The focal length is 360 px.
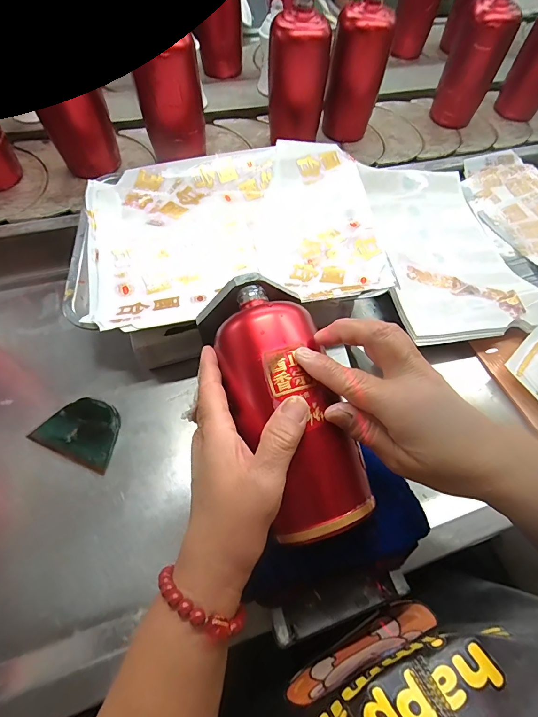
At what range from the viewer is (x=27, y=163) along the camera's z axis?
543mm

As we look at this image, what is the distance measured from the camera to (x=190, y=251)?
0.426m

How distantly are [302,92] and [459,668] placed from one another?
62.9 cm

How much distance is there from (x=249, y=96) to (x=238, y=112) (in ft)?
0.137

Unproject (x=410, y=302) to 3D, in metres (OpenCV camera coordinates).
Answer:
(0.174, -0.070, 0.428)

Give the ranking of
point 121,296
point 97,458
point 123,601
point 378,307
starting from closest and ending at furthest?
point 123,601
point 97,458
point 121,296
point 378,307

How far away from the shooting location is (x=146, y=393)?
0.392m

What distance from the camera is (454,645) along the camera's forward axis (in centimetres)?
20.1

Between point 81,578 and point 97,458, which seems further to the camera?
point 97,458

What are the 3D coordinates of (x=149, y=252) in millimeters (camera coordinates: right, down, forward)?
(-140, -127, 426)

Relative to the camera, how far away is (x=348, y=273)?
0.391 metres

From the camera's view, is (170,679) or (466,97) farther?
(466,97)

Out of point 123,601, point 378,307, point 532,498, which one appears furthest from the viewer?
point 378,307

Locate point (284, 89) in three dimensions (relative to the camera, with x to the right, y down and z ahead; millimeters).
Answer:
(23, -393, 500)

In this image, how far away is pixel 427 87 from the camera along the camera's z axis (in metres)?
0.646

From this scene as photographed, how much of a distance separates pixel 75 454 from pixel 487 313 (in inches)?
18.32

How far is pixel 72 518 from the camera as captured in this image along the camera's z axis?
0.335m

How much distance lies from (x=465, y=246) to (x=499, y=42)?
0.326 m

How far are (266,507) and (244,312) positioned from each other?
0.145 meters

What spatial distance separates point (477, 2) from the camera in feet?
1.704

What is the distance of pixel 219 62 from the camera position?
679 millimetres

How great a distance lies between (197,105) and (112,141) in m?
0.142

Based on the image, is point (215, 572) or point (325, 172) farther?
point (325, 172)
